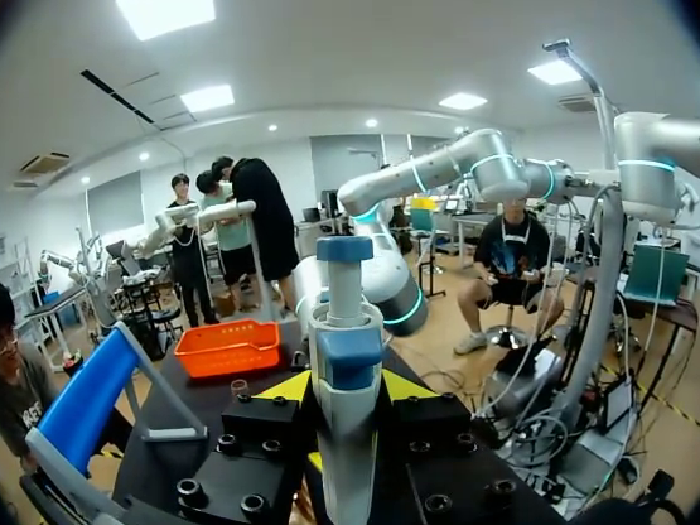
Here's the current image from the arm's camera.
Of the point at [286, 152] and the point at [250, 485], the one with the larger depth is the point at [286, 152].
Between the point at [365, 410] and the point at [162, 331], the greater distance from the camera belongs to the point at [162, 331].
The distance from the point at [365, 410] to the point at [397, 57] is 10.3 feet.
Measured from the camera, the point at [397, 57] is 7.3 feet away.
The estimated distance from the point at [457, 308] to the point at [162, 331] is 10.7 feet.
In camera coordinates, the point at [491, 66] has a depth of 7.1 feet.
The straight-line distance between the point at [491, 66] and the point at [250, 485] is 11.8 feet.
